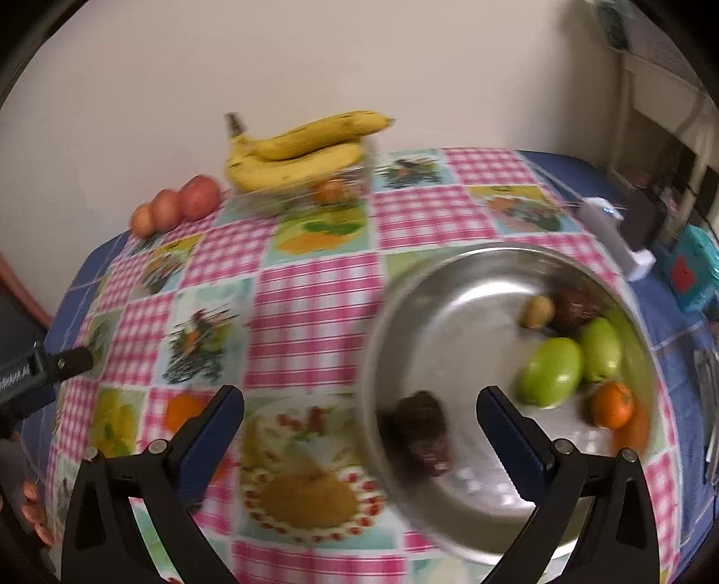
The spot at column 418, row 188: more than 80 centimetres from the lens or not? True or false? Answer: false
For this image, determine the depth of the steel bowl @ column 450, row 315. Measure in cm. Digits only. Answer: 21.0
So is the blurred dark brown fruit @ column 422, row 434 further from the camera than 8 centimetres, would you say? True or false? Answer: true
